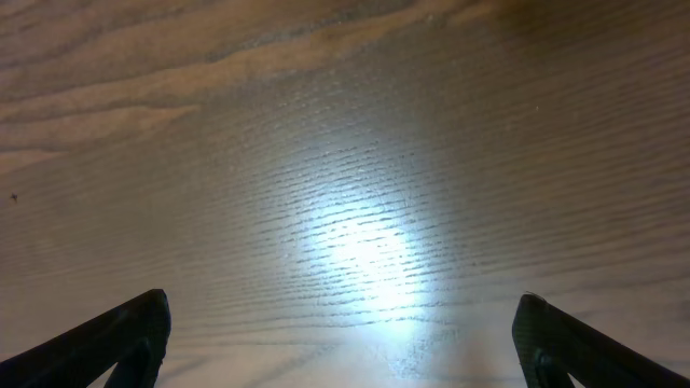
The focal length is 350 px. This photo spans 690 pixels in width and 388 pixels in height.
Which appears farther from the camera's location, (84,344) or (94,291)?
(94,291)

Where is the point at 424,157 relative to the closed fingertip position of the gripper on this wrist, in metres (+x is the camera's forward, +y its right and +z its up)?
(0.094, 0.045, 0.053)

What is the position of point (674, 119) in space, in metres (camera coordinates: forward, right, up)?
(0.164, 0.157, 0.035)

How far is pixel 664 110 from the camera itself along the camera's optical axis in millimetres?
163

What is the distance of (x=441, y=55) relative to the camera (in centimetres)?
16.8

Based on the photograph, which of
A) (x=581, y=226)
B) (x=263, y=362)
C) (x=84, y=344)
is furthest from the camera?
(x=263, y=362)

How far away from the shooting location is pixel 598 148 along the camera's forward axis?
174 millimetres

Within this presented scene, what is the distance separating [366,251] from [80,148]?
19.0cm

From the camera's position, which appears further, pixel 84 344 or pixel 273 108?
pixel 273 108

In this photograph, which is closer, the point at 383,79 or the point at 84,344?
the point at 84,344

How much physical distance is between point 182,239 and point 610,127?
0.254 meters

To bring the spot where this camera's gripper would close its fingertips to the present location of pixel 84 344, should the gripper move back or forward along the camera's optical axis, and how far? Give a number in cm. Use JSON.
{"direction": "back", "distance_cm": 2.9}

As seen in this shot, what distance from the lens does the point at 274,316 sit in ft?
0.811

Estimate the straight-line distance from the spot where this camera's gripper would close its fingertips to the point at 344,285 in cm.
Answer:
13.5

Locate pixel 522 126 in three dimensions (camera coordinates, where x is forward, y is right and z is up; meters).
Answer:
(0.175, 0.091, 0.033)

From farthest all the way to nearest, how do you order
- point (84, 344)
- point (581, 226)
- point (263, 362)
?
point (263, 362), point (581, 226), point (84, 344)

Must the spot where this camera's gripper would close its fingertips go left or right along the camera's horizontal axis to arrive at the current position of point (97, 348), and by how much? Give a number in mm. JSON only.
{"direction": "left", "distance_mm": 48}

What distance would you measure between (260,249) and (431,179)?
0.382ft

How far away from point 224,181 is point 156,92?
6.2cm

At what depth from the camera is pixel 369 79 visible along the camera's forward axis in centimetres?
17.7

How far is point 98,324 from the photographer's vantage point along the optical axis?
71 mm

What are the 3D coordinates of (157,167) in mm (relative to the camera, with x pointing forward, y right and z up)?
(215, -113, 15)

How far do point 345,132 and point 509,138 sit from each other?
0.278 feet

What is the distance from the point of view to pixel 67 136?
215 millimetres

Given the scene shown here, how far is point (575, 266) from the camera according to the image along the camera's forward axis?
0.199 metres

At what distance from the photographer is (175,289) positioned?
0.821 feet

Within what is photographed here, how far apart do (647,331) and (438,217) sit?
0.479ft
